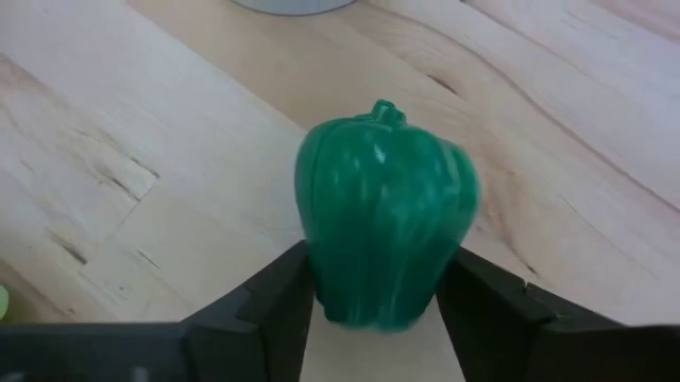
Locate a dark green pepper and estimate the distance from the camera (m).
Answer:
[381, 226], 0.073 m

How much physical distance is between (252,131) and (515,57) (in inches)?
4.00

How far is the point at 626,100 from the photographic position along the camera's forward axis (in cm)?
12.5

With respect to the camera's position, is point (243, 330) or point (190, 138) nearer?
point (243, 330)

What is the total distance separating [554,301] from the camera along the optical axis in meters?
0.065

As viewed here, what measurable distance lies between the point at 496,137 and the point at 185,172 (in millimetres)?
110

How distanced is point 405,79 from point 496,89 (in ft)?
0.111

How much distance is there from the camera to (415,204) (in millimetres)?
71

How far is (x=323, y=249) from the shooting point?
80 millimetres

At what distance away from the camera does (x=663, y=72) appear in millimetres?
127

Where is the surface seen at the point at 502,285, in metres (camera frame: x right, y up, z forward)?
(0.034, -0.019, 0.072)

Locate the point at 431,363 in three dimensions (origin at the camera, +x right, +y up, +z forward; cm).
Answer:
(2.8, -5.3, 10.7)

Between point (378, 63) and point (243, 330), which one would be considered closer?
point (243, 330)

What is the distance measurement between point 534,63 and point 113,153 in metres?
0.158

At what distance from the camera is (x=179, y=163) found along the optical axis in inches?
4.76

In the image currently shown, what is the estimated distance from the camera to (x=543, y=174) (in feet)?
0.391

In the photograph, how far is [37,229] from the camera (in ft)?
0.381

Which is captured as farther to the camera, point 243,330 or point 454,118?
point 454,118
